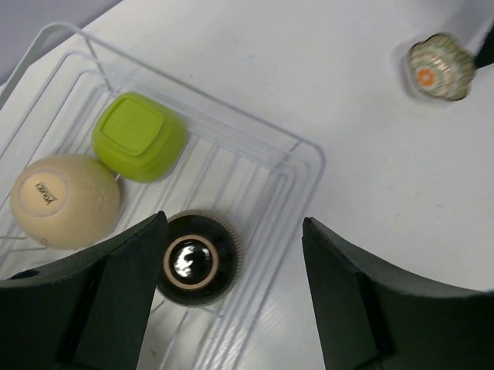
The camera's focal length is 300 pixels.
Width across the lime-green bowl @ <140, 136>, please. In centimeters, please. It's about 9 cm across.
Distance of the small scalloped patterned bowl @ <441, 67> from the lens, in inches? Its depth is about 18 in.
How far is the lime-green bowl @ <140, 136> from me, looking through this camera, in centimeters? Roughly 33 cm.
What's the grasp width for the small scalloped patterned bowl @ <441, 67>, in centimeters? Best guess: 10 cm.
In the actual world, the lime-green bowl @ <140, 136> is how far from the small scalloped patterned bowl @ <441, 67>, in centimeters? approx 45 cm
